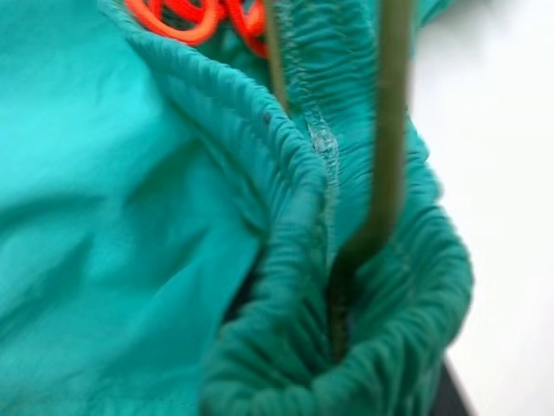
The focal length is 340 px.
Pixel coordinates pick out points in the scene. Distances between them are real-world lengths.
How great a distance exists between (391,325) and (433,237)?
0.024 metres

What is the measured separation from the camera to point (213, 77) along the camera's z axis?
0.084m

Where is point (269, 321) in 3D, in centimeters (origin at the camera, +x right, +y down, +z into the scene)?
(-0.1, 2.2, 6.5)

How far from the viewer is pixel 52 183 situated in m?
0.114

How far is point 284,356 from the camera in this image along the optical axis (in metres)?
0.067

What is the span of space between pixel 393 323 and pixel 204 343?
0.063m

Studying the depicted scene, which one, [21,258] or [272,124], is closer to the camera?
[272,124]

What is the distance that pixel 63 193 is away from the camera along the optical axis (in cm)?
11.4

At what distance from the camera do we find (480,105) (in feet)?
0.600

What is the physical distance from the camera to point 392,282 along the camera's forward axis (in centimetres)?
7.8

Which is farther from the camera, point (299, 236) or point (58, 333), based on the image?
point (58, 333)

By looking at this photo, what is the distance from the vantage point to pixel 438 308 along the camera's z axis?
6.6 cm

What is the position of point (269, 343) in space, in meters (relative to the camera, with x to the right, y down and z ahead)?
(-0.001, 0.026, 0.065)

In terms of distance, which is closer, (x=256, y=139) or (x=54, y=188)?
(x=256, y=139)

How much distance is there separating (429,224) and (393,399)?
38 millimetres

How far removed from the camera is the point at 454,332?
6.6 centimetres

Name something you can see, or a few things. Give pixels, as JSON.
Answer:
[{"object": "shorts", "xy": [131, 217]}]

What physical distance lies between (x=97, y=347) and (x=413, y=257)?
0.317 feet
